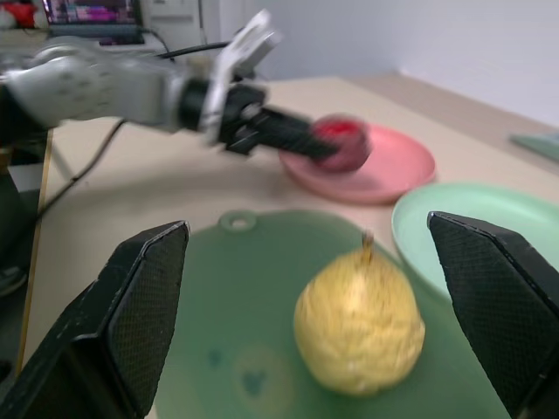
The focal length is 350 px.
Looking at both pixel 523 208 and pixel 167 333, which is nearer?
pixel 167 333

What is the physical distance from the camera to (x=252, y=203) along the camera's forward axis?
364 mm

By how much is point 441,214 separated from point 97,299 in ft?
0.283

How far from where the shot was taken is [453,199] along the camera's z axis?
1.208ft

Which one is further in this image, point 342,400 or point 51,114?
point 51,114

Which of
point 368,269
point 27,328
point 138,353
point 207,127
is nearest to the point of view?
point 138,353

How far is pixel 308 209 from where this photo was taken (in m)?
0.358

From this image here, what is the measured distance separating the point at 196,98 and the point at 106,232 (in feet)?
0.490

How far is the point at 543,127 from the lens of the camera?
583 millimetres

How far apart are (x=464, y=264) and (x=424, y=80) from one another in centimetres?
83.7

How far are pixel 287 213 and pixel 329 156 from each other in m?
0.071

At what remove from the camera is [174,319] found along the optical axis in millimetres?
86

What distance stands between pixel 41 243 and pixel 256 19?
27.5 centimetres

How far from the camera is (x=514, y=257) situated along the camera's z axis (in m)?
0.068

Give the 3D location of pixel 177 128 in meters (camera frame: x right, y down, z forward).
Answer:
(-0.090, -0.074, 0.317)

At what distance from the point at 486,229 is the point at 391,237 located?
253mm

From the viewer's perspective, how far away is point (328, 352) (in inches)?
6.88

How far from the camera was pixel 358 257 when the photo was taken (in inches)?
6.99

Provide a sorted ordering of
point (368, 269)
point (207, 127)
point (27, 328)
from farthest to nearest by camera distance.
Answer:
point (207, 127) > point (27, 328) > point (368, 269)

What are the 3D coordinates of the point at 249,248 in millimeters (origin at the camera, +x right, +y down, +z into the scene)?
(-23, 35, 306)

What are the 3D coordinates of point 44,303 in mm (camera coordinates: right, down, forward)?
(-174, 71, 257)

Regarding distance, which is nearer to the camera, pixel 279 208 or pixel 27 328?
pixel 27 328

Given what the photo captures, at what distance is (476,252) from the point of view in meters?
0.078
